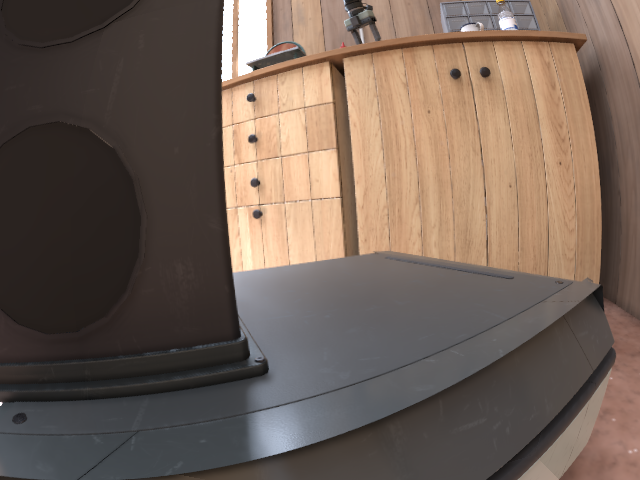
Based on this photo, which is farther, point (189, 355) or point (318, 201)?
point (318, 201)

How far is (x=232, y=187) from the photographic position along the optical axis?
1.137m

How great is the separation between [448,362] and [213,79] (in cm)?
19.8

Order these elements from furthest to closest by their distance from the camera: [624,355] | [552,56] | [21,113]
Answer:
[552,56] > [624,355] > [21,113]

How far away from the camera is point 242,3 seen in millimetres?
1722

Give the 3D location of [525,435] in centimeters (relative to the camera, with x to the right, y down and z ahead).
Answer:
(13.2, 12.6, 14.6)

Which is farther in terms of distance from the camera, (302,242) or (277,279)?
(302,242)

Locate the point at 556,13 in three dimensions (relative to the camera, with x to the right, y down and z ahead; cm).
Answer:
(98.9, -94.8, 81.9)

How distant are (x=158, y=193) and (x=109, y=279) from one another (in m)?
0.050

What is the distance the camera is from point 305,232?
1050 millimetres

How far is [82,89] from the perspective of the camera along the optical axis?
0.392 feet

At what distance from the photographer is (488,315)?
0.210m

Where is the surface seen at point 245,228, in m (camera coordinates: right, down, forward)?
(-0.271, -0.042, 1.134)

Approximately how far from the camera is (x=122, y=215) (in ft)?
0.442

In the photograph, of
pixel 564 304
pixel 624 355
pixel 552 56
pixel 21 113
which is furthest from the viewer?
pixel 552 56

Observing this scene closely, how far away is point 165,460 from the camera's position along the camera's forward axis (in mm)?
88

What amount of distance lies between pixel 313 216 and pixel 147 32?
908mm

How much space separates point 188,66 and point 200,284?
117 millimetres

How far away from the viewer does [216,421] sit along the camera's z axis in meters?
0.116

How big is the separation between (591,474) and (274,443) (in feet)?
1.507

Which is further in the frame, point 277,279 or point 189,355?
point 277,279

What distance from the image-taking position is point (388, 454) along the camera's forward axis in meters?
0.123

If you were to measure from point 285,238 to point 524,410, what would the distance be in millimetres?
965
